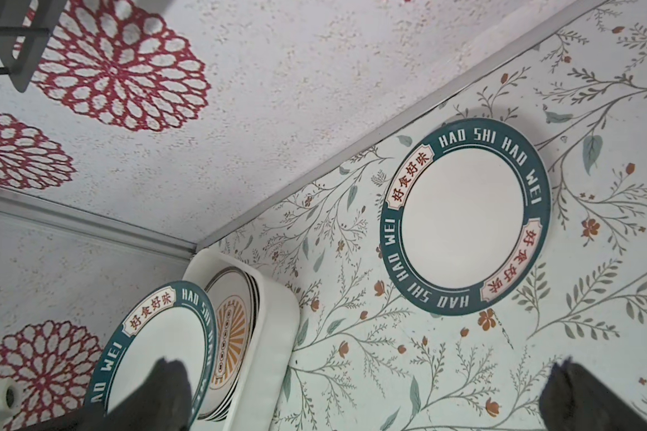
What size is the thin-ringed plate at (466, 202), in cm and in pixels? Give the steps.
Real span ~ 17.7 cm
Edge pixels: (412, 302), (518, 131)
Span in the image = sqrt((518 - 412)**2 + (302 - 131)**2) = 201 px
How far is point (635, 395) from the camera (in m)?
0.236
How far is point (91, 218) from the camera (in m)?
0.685
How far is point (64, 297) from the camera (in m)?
0.640
